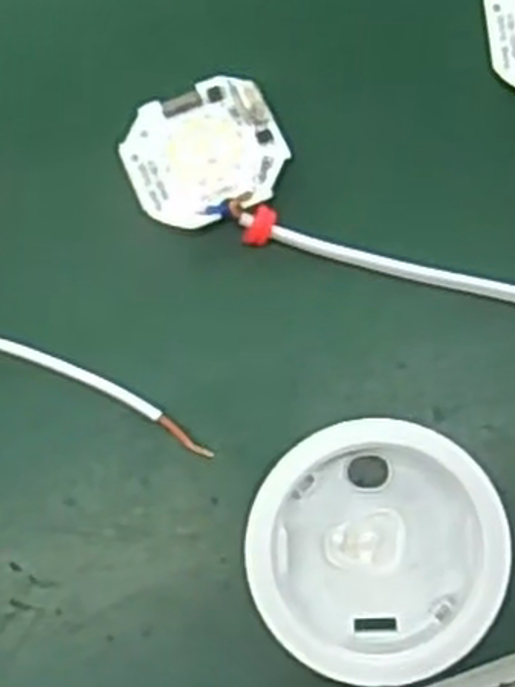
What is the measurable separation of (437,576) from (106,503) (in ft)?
0.34

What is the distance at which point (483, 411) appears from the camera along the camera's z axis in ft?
1.07

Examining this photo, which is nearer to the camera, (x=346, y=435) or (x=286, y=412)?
(x=346, y=435)

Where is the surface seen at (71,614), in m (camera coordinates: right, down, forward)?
(-0.056, 0.082, 0.316)

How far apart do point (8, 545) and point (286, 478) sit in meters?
0.09

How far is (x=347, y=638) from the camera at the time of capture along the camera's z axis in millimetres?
310

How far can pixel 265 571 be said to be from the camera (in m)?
0.29

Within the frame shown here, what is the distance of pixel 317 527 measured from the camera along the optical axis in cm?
31.2

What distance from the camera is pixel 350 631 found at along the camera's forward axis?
1.018ft

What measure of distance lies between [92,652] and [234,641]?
4.3cm

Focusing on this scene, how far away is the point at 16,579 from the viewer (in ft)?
1.04

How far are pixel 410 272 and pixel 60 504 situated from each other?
0.424ft

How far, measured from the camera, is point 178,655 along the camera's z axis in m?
0.31

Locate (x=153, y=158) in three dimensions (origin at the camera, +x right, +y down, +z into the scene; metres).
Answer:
(-0.032, -0.058, 0.331)

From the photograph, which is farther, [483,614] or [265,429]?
[265,429]

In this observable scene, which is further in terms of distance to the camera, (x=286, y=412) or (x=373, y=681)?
(x=286, y=412)

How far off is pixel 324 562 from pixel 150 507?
5.5 cm

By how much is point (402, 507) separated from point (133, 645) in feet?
0.30

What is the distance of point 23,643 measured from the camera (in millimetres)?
316

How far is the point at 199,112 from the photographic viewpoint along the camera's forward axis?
13.20 inches

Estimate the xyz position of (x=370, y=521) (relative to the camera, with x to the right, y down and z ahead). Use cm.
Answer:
(3.4, 5.3, 31.3)
